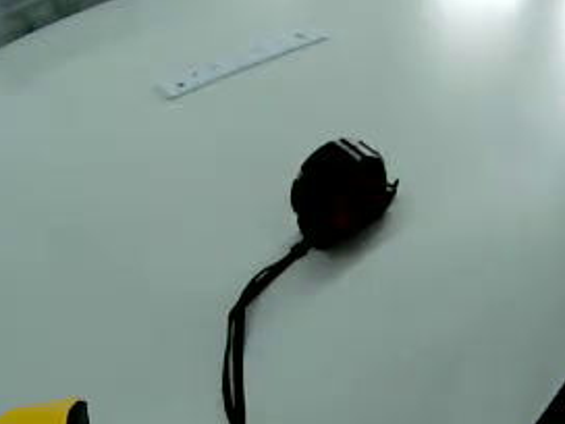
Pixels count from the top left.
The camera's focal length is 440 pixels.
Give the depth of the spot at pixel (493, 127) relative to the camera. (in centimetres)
About 48.6 cm
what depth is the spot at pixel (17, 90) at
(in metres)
About 0.673 m
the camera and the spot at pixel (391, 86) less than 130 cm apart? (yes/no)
Yes
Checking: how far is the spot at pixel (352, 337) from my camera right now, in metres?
About 0.323 m
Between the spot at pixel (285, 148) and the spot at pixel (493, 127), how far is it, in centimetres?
About 25.5 cm
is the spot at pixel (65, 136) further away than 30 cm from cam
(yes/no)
Yes
